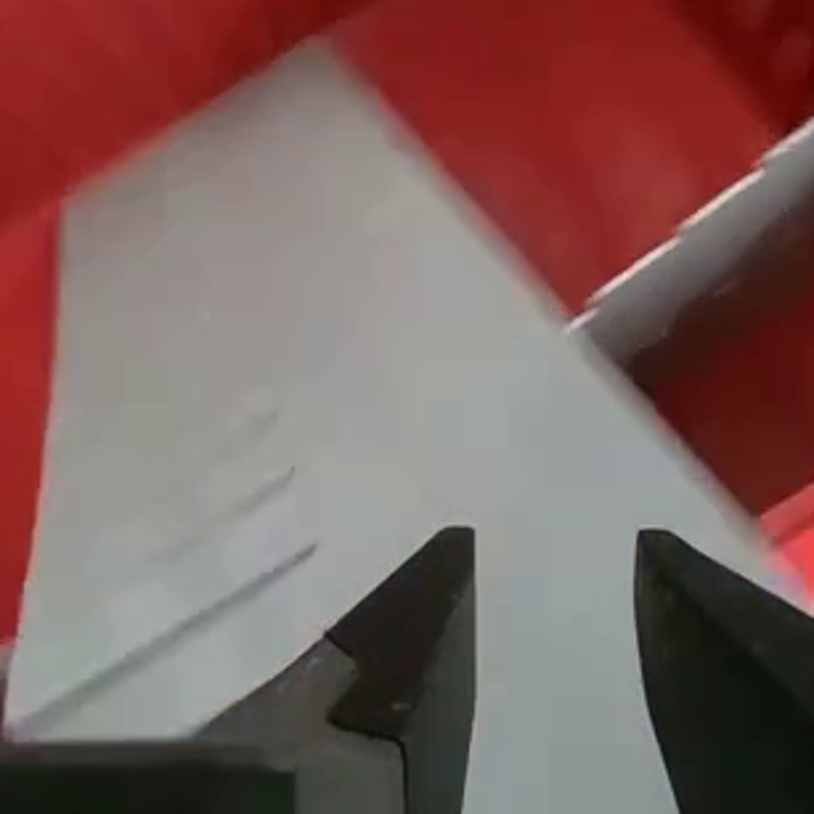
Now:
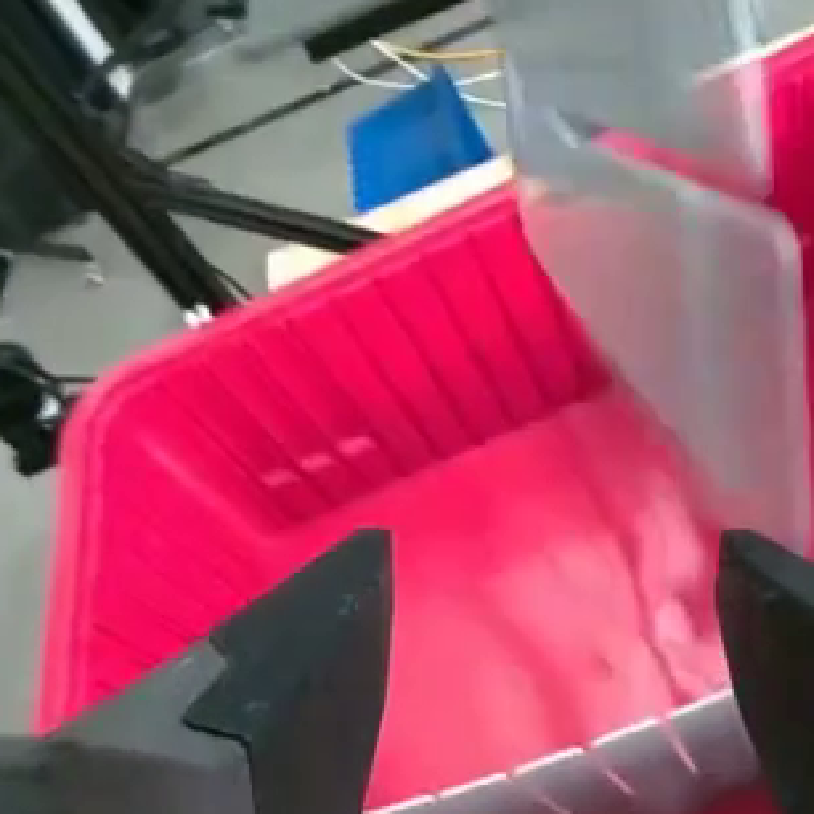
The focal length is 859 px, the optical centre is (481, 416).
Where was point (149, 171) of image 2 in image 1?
out of view
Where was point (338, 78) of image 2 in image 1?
out of view
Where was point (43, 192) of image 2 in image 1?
out of view
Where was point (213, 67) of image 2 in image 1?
out of view
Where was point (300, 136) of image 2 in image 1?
out of view
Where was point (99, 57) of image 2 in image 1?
out of view
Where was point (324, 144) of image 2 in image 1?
out of view
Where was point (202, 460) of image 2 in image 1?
out of view
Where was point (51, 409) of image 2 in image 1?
out of view
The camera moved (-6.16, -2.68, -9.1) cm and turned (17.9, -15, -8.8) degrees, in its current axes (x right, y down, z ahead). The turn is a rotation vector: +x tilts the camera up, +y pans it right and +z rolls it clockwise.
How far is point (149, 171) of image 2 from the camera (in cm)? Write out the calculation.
In image 1: out of view, so can't triangulate
Depth ≈ 66.3 cm
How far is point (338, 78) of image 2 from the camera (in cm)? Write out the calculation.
In image 1: out of view, so can't triangulate
Depth ≈ 281.5 cm
